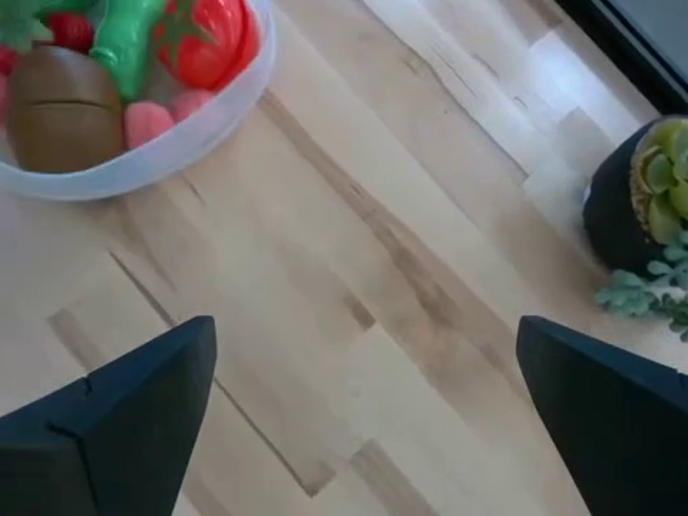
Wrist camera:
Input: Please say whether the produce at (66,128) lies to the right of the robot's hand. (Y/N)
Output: N
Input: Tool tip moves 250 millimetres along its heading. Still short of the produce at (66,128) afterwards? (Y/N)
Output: N
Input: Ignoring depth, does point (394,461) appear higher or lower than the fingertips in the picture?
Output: lower
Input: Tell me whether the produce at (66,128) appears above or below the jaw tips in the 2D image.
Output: above
